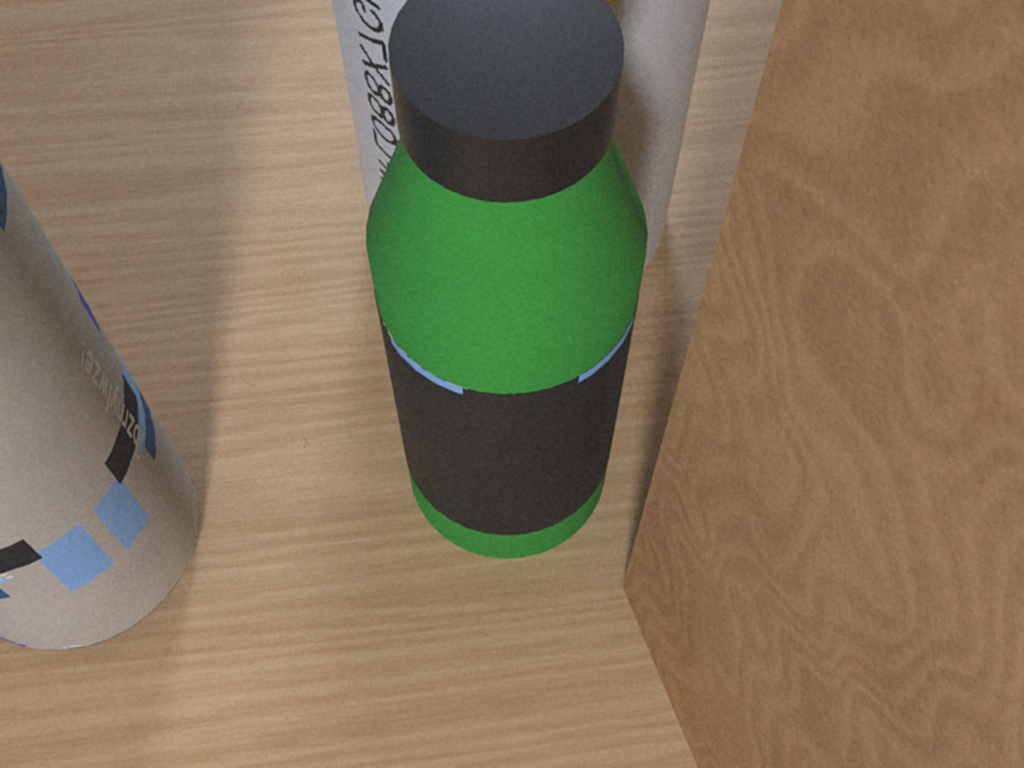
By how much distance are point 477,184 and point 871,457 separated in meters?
0.06

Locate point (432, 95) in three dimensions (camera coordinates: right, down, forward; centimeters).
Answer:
(-1.0, -3.6, 15.0)

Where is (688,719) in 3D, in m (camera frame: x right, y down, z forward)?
(0.035, 0.066, 0.238)

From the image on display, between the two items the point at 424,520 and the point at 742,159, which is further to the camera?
the point at 424,520

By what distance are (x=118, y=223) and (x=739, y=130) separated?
161mm

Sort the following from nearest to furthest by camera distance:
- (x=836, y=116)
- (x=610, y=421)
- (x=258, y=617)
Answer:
(x=836, y=116) < (x=610, y=421) < (x=258, y=617)

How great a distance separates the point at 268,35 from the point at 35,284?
17.9 centimetres

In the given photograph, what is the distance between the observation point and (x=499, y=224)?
0.16 meters

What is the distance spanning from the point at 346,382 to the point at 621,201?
12.3 cm

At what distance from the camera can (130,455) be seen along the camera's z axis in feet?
0.71

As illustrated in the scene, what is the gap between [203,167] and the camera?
311mm

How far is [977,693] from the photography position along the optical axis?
4.45 inches

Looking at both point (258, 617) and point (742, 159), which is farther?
point (258, 617)

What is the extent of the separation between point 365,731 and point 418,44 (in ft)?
0.49

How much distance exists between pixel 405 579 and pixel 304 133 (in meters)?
0.12

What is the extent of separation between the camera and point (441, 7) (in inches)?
6.16

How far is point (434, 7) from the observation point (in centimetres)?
15.6

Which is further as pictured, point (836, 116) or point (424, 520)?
point (424, 520)

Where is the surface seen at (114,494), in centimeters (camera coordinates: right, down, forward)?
(-7.0, 2.0, 21.4)

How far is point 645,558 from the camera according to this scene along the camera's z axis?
0.23 meters

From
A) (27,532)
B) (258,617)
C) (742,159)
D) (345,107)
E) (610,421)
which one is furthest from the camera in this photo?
(345,107)

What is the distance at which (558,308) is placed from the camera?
0.18m

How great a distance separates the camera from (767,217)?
0.13 m
